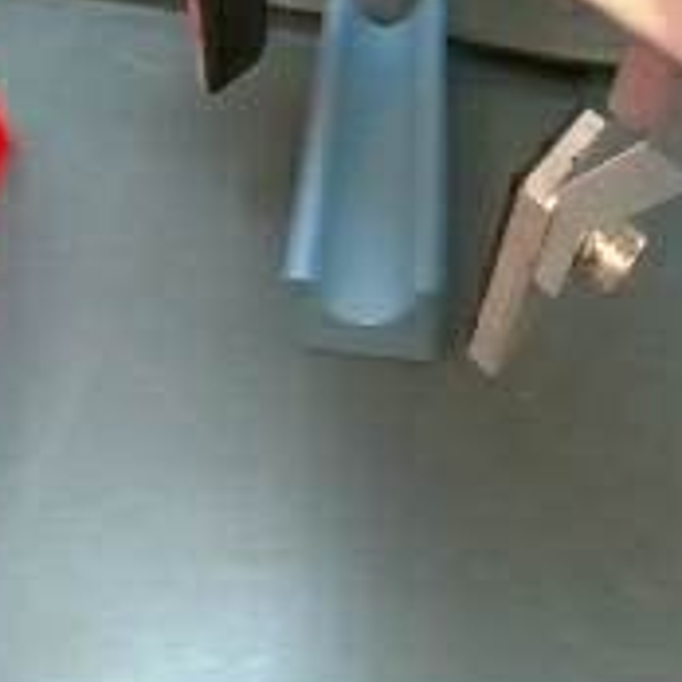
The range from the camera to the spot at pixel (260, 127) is 21 centimetres.
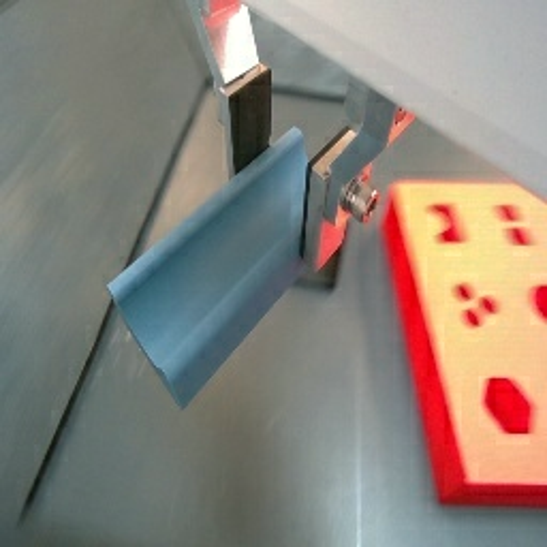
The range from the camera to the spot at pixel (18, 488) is 25 centimetres.
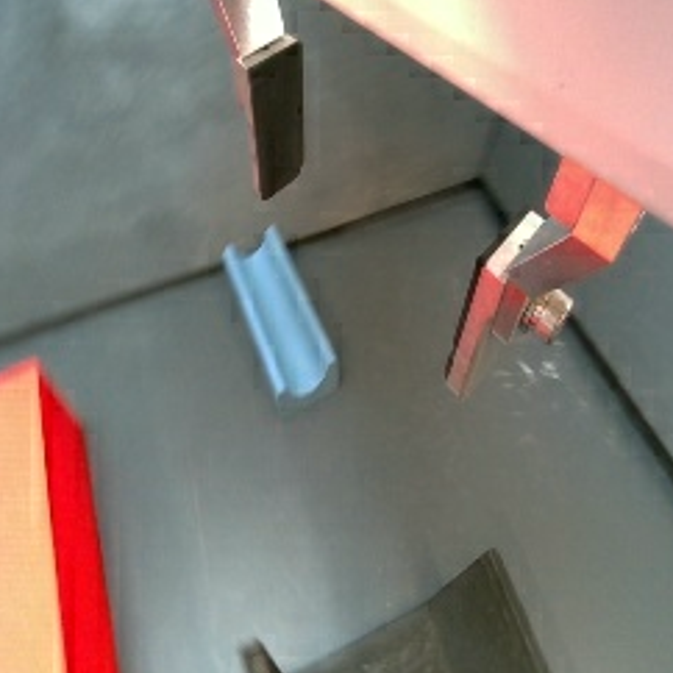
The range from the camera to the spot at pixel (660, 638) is 20 centimetres.
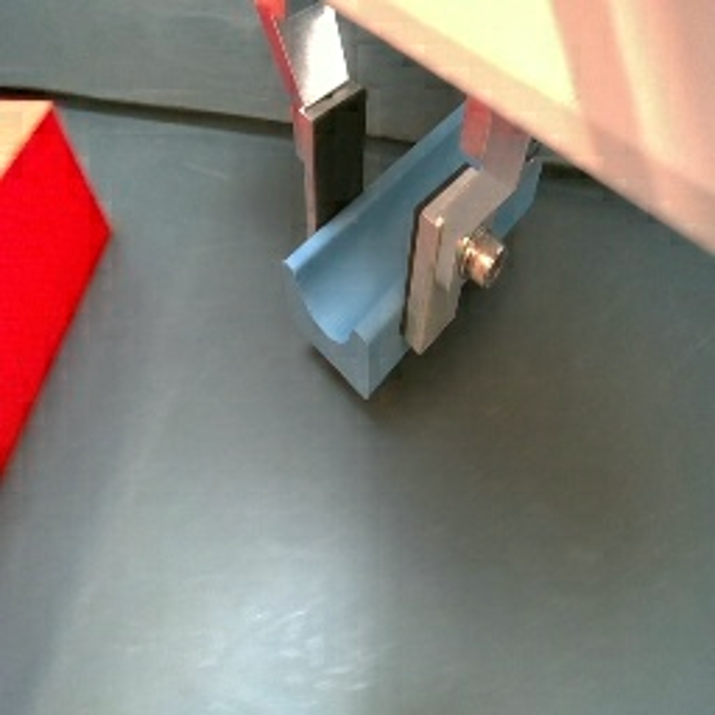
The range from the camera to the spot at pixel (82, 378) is 17 centimetres.
